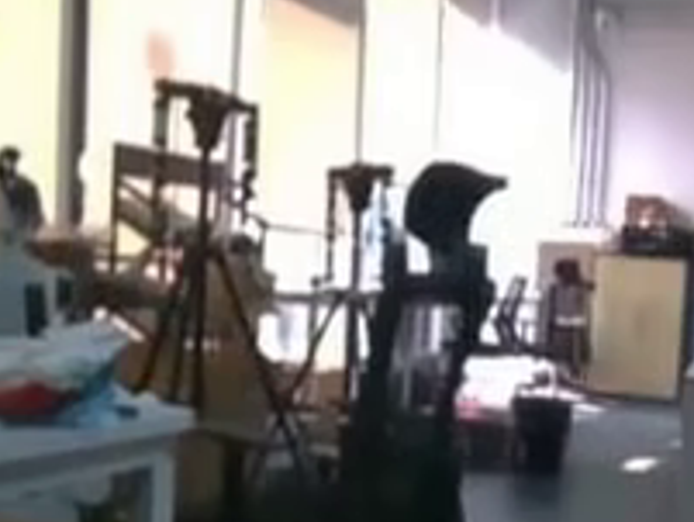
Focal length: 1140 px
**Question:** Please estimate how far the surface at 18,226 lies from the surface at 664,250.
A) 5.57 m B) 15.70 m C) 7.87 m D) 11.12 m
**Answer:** A

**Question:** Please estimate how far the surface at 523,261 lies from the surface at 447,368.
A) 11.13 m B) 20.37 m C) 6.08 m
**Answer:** C

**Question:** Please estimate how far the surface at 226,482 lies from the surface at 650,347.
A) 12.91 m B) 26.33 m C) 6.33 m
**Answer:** C

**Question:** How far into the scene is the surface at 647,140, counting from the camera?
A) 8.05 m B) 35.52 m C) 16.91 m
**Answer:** A

